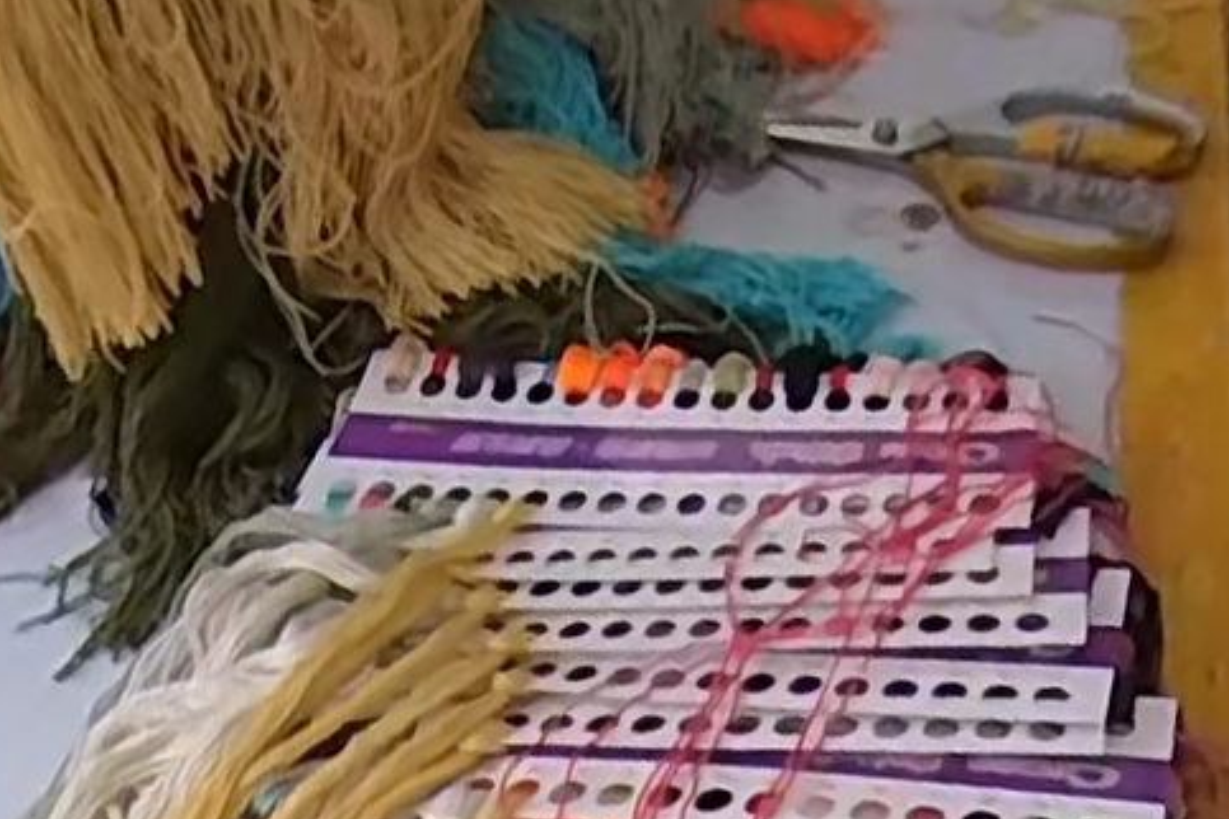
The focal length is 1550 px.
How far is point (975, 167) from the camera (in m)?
0.659
